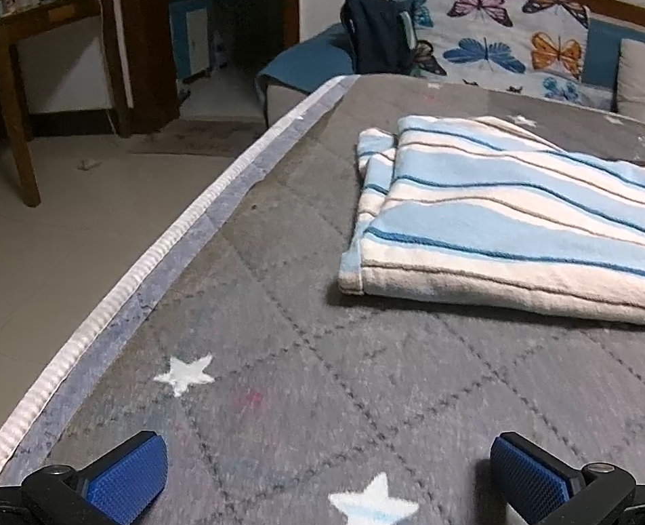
How far is pixel [326, 521] from me, looking through this camera (mm)? Just the number. Answer: 135
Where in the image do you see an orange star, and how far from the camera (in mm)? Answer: not in the image
Quick one: depth of the towel at pixel [589, 225] (mm)? Just the number. Answer: 247
Do you see a white star anywhere? Write 1 for yes and 0 for no. Answer: 1
Find the distance between pixel [506, 94] and the camera. Give it in mm. Just the number. Answer: 524
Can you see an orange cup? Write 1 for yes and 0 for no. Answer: 0
